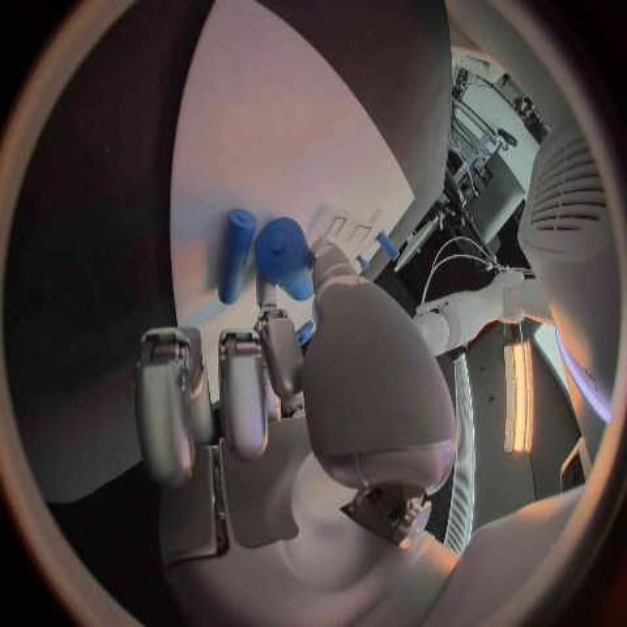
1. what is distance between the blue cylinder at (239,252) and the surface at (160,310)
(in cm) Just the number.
6.1
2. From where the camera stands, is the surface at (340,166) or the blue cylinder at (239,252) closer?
blue cylinder at (239,252)
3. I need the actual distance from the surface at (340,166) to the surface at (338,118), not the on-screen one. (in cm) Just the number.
3.3
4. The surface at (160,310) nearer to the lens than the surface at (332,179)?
Yes.
